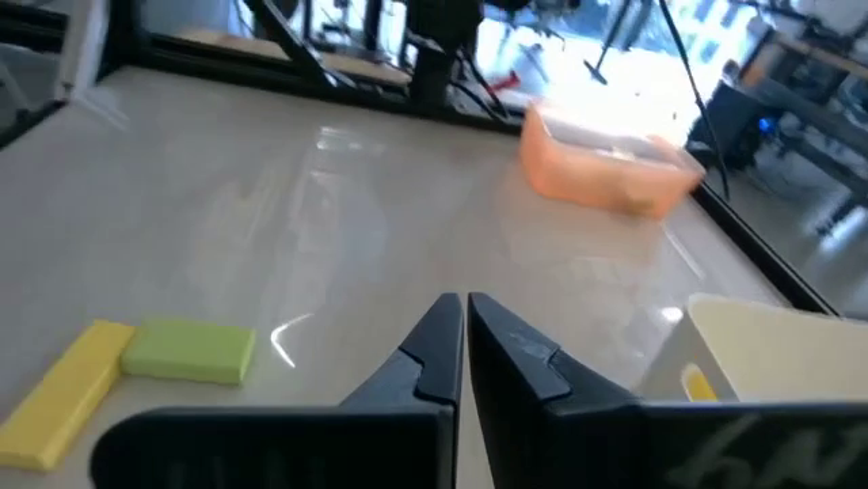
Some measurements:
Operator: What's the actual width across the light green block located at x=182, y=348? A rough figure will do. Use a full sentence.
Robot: For the light green block located at x=182, y=348, the width is 0.03 m.
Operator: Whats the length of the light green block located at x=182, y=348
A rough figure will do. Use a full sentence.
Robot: The physical length of the light green block located at x=182, y=348 comes to roughly 0.06 m.
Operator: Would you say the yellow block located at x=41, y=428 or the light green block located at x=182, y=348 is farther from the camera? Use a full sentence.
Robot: Between the yellow block located at x=41, y=428 and the light green block located at x=182, y=348, the greater distance from the camera belongs to the light green block.
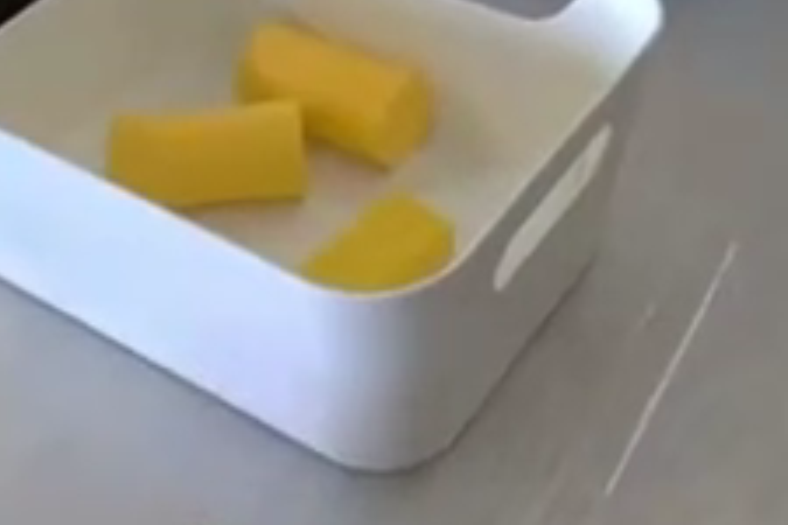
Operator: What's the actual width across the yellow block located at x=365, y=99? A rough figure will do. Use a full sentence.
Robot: For the yellow block located at x=365, y=99, the width is 0.03 m.
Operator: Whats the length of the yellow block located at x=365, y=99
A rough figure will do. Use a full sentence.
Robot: The physical length of the yellow block located at x=365, y=99 comes to roughly 0.07 m.
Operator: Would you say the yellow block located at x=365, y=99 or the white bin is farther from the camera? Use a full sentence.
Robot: Between the yellow block located at x=365, y=99 and the white bin, the greater distance from the camera belongs to the yellow block.
